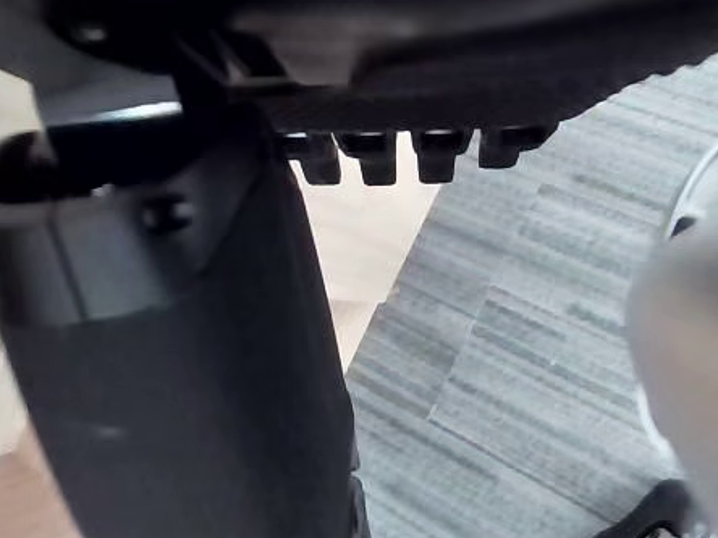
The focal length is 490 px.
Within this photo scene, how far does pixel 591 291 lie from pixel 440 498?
0.305m

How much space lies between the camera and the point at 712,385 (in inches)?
6.16

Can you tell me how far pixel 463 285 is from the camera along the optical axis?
0.604m

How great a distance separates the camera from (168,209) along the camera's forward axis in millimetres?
47

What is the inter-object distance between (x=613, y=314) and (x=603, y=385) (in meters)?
0.082

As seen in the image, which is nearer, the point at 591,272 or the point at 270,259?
the point at 270,259

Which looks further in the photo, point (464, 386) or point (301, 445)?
point (464, 386)

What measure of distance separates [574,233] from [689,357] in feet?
1.425

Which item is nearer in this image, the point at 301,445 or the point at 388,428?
the point at 301,445

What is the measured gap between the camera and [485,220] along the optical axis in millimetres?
601

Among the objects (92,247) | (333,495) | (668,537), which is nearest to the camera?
(92,247)

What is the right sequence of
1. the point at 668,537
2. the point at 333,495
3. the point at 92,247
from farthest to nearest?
1. the point at 668,537
2. the point at 333,495
3. the point at 92,247

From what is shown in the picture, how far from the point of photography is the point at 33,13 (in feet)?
0.151

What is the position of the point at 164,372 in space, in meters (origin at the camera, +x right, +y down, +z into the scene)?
(-0.019, 0.010, 0.049)

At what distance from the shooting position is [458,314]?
603 millimetres

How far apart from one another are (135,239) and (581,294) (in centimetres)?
59.2

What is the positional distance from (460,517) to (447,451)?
75 mm

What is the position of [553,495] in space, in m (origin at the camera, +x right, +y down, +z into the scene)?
(0.223, 0.258, 0.561)

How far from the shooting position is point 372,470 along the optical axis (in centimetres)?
62.1

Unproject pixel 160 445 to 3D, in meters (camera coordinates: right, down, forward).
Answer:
(-0.020, 0.018, 0.052)

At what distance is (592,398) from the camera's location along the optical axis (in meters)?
0.555

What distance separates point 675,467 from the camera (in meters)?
0.529

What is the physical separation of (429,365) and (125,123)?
587mm
